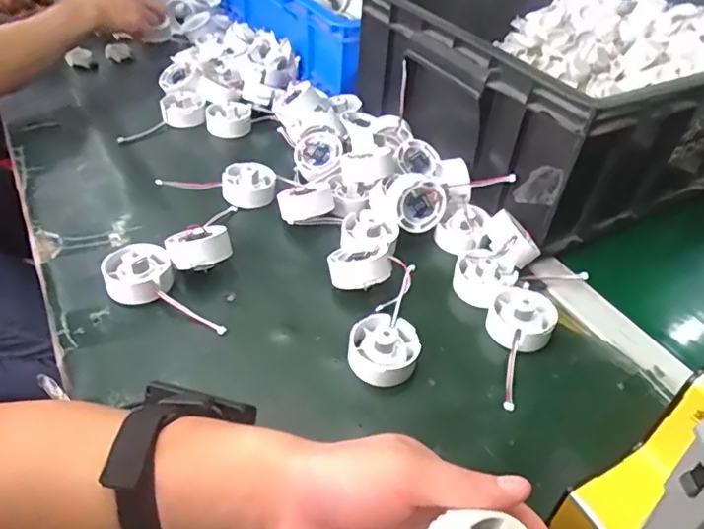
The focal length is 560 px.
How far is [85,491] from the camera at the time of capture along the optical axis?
29.2cm

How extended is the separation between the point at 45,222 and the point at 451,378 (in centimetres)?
41.1

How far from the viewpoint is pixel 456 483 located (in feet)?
0.825

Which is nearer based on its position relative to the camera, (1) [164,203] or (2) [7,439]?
(2) [7,439]

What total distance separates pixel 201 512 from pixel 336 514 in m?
0.074

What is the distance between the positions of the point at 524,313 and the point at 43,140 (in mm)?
575

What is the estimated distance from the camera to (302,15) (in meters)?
0.754

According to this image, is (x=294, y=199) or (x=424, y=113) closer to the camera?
(x=294, y=199)

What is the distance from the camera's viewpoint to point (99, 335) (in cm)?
44.4

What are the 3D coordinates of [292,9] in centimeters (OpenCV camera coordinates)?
(-8.2, -35.0, 76.8)

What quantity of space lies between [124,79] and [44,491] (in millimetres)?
729

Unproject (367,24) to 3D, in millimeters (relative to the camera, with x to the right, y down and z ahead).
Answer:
(18, -284, 662)

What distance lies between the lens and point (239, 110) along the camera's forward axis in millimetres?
696

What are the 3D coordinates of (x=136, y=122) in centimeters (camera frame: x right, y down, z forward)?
(-28.8, -18.9, 74.7)

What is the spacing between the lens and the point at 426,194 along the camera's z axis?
1.778ft

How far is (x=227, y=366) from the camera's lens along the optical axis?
1.436 feet

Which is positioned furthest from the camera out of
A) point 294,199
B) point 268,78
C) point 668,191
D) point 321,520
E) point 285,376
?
point 268,78

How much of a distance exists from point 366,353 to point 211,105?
1.378 feet

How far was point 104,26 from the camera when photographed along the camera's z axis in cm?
81.1

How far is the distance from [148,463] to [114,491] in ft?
0.075

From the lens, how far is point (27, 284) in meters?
0.837

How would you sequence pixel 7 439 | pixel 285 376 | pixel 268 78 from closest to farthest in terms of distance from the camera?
pixel 7 439
pixel 285 376
pixel 268 78

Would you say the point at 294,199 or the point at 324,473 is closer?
the point at 324,473
